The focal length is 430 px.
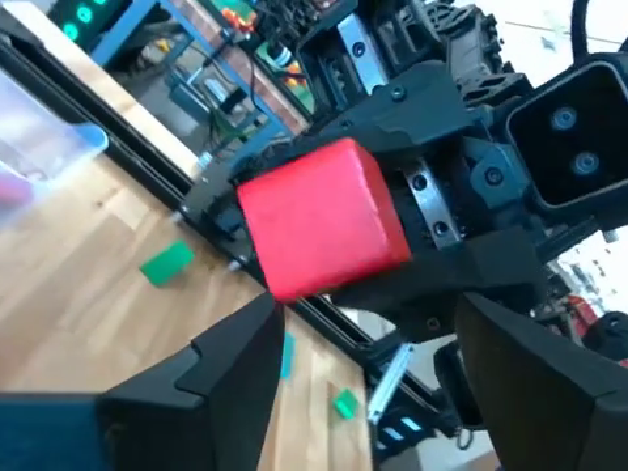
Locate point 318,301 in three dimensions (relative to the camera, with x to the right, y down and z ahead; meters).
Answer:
(0.009, 0.115, 0.738)

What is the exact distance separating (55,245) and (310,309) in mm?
387

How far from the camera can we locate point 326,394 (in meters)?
0.619

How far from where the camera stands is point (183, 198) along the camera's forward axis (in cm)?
61.6

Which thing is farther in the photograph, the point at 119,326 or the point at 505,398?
the point at 119,326

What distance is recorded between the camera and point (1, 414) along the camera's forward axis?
0.117 ft

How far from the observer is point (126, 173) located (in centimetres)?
58.3

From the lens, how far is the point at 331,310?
0.754m

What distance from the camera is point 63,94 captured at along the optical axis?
0.561 meters

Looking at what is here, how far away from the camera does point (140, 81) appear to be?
94.79 inches

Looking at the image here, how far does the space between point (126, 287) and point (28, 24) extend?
416 millimetres

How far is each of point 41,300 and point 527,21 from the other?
3.605m

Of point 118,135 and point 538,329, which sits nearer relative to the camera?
point 538,329

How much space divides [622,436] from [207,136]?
264.4cm

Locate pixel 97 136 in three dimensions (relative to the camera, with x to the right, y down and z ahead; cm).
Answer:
(-22.9, -10.5, 46.2)

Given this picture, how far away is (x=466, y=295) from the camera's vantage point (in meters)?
0.102

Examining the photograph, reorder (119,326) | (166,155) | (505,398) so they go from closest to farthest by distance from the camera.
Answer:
(505,398) < (119,326) < (166,155)
